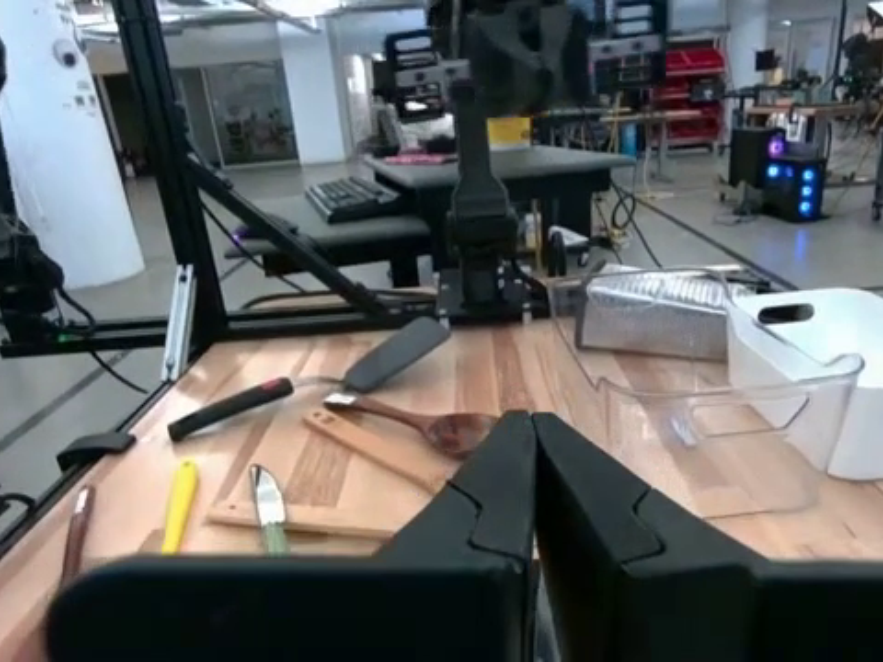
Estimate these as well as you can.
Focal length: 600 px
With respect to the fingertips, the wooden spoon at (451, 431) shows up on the left side of the frame.
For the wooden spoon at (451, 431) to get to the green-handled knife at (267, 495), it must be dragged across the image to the left.
